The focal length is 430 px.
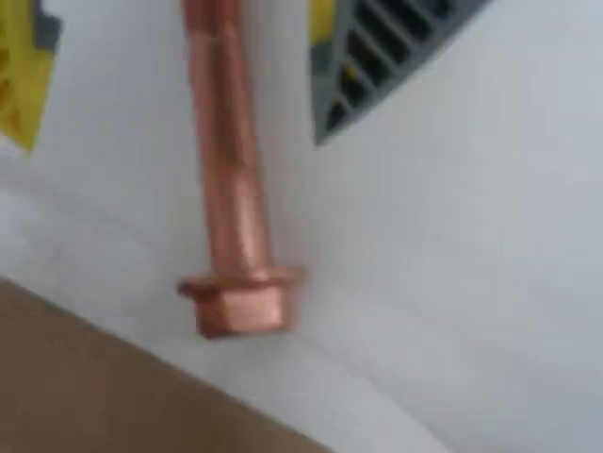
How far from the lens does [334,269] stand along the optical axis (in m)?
0.148

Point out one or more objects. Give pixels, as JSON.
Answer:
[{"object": "copper bolt", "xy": [231, 188]}]

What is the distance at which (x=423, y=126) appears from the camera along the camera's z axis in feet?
0.500

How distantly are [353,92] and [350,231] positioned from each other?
0.229 ft

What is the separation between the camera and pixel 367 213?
0.152m

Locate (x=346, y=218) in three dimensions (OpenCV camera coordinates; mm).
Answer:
(19, -1, 151)

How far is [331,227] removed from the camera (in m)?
0.150

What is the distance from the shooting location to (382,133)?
0.153 meters

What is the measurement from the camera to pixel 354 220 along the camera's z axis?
0.151m

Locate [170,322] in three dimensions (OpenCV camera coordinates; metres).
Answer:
(-0.038, 0.032, 0.135)

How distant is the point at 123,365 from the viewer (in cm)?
12.9

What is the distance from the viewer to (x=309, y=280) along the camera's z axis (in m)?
0.145
